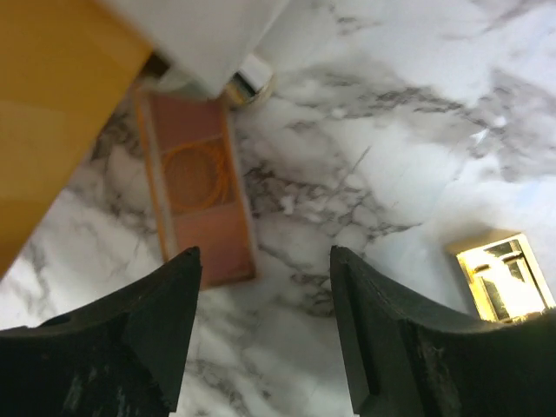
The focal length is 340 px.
A string stretched from the surface at (136, 235) to the surface at (380, 224) would measure 4.8 inches.
A string stretched from the surface at (409, 64) to the surface at (412, 179) would measure 2.0 inches.
Along the optical axis, the surface at (25, 269) is offset behind the surface at (440, 99) by 2.0 inches.
The z-distance from the camera to the surface at (409, 64) is 5.8 inches.
Looking at the surface at (412, 179) and the surface at (136, 235), the one further back is the surface at (136, 235).
The z-distance from the camera to the surface at (380, 224) is 5.9 inches.
The camera sees the surface at (515, 202) at a depth of 5.4 inches.
As the crow flies, the surface at (515, 202) to the surface at (440, 99) is 2.1 inches.
